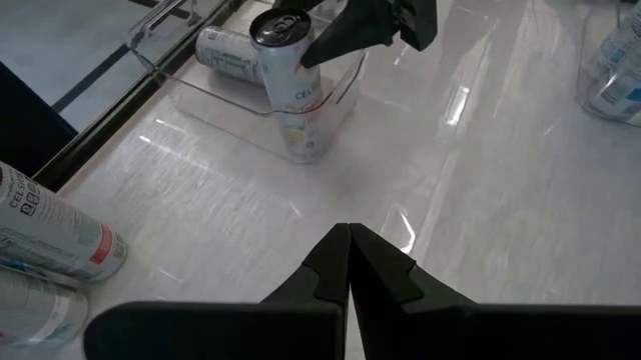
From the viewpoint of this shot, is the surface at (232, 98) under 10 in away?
no

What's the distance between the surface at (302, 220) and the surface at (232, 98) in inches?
8.2 in

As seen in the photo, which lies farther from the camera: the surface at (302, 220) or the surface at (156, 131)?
the surface at (156, 131)

